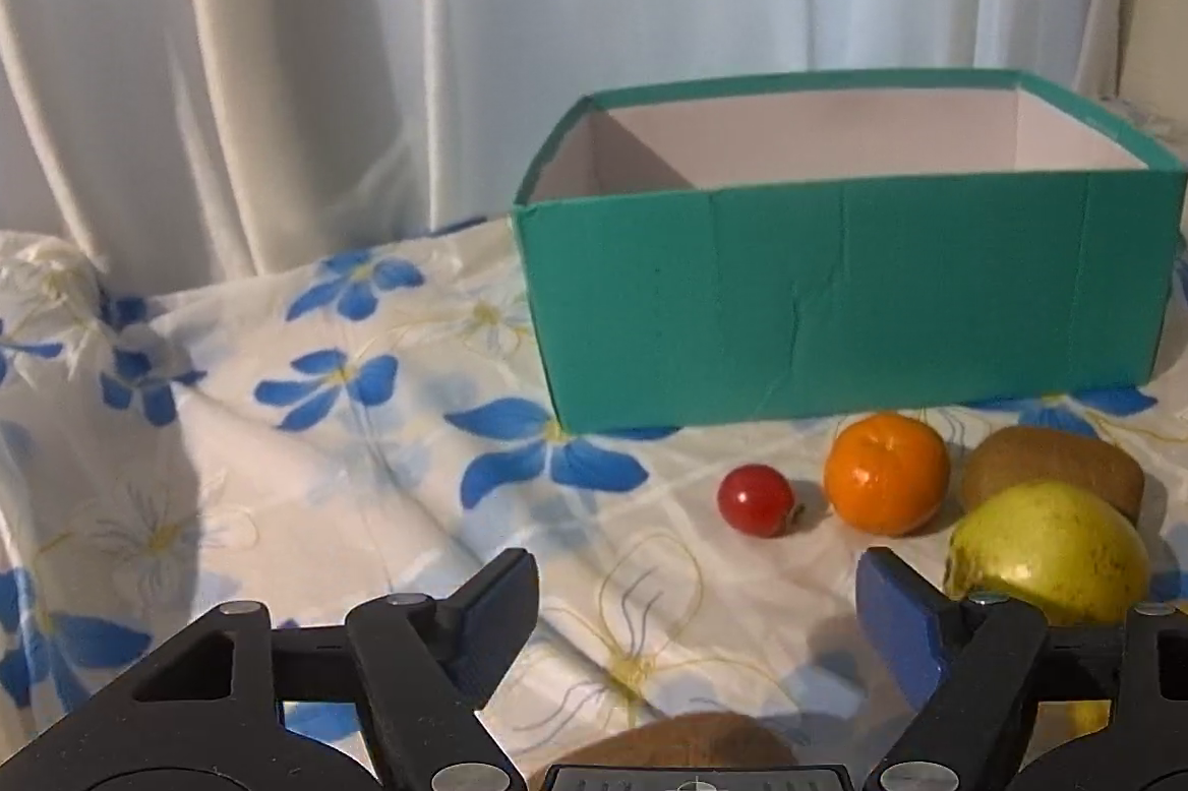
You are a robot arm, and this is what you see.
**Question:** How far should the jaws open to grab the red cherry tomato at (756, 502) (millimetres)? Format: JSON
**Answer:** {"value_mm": 28}

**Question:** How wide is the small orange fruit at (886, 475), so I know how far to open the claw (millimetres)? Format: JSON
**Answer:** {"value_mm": 44}

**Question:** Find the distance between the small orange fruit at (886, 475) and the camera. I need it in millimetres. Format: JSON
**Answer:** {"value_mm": 252}

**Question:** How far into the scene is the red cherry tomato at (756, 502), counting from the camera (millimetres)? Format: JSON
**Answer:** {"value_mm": 266}

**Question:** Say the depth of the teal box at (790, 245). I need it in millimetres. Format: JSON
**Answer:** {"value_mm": 282}

